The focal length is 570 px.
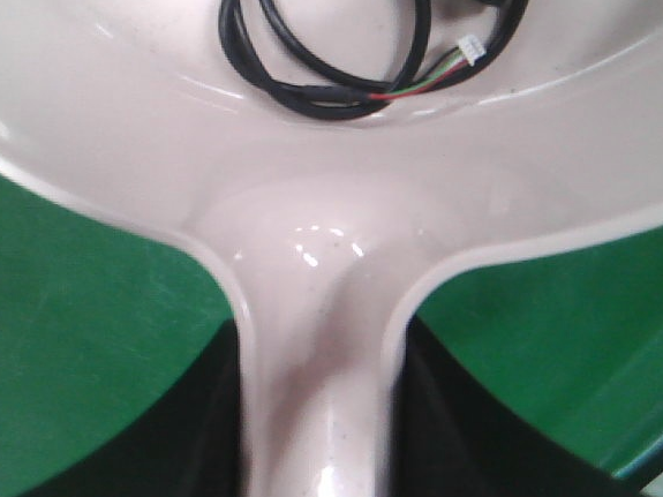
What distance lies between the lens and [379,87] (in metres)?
0.156

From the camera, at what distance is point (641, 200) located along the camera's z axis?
0.347 ft

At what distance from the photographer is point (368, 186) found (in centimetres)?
14.0

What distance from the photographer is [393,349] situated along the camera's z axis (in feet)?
0.329

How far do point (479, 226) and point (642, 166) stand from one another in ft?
0.109

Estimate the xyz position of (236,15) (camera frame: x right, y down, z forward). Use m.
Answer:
(-0.026, -0.062, 0.149)

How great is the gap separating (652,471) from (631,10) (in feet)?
0.522

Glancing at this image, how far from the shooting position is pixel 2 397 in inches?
10.02

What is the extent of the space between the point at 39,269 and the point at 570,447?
213 millimetres

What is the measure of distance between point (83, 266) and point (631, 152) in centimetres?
18.1

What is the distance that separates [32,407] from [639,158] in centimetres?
25.3

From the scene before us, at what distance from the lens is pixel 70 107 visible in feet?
0.435

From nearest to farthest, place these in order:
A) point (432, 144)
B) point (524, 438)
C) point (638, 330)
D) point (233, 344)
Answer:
point (524, 438) < point (233, 344) < point (432, 144) < point (638, 330)

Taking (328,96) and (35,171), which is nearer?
(35,171)

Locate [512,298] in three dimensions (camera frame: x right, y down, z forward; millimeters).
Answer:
(60, 16, 193)

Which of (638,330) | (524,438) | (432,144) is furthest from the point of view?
(638,330)

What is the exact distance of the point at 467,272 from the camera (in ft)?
0.653

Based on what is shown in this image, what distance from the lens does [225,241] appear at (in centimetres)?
12.3

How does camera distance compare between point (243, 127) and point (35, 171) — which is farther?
point (243, 127)

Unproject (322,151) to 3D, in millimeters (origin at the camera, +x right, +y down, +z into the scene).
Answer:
(-3, -26, 151)

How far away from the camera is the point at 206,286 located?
20.9cm

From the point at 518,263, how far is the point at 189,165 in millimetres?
116
